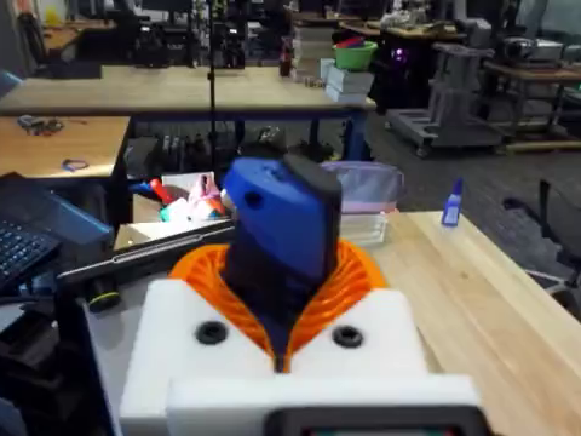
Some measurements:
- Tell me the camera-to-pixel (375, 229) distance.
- 0.91 metres
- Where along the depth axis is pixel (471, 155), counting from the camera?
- 3.96 metres
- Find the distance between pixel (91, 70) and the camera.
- 2.66 metres
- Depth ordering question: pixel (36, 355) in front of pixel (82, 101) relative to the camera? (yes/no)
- yes
